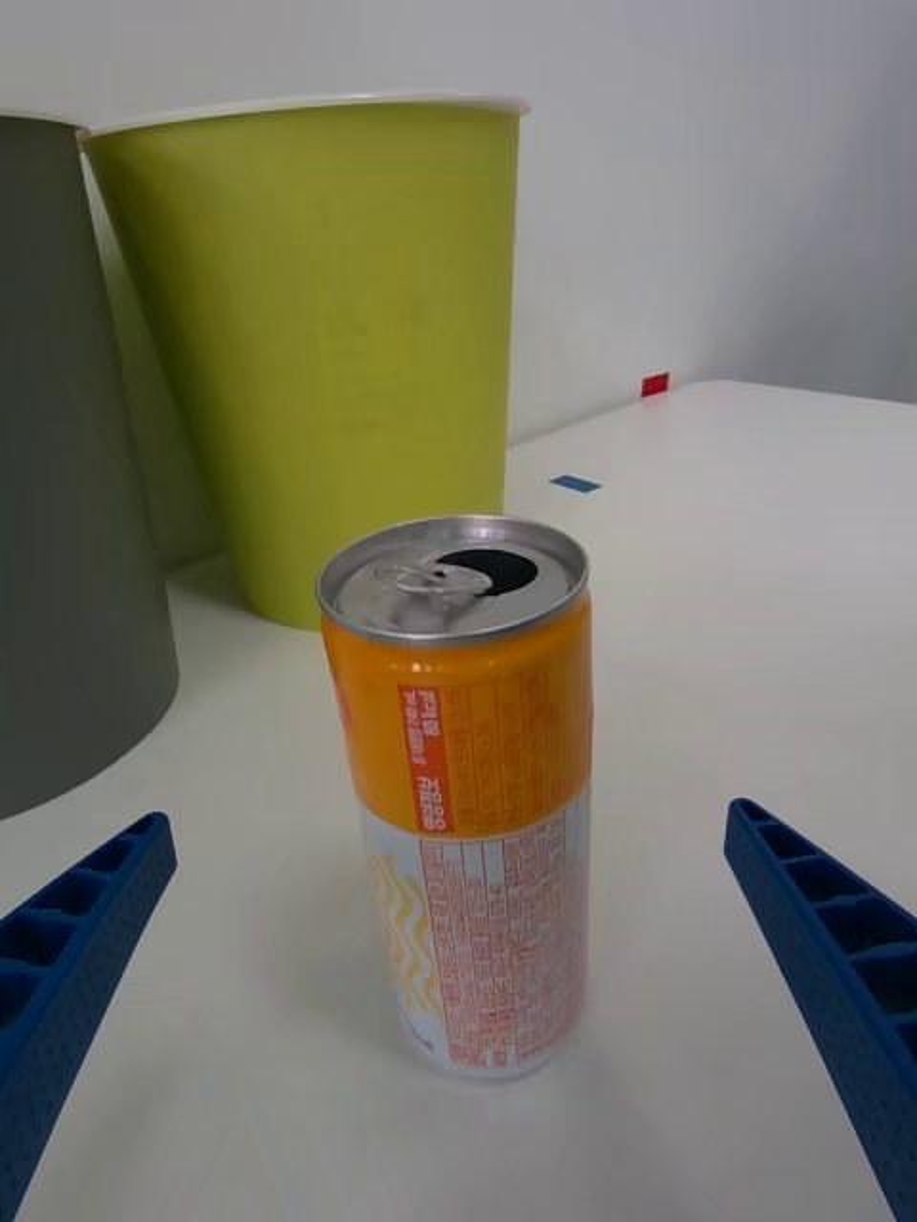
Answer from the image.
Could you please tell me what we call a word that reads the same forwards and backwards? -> A palindrome
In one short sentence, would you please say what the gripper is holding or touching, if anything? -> The gripper isn't holding or touching anything.
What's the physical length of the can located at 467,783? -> 134 mm.
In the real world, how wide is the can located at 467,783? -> 46 mm.
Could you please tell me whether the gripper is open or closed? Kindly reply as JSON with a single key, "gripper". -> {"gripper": "open"}
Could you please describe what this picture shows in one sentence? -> An opened orange and white drink can stands on a white table between two blue gripper fingers, with a dark gray container and a yellow-green container behind it.
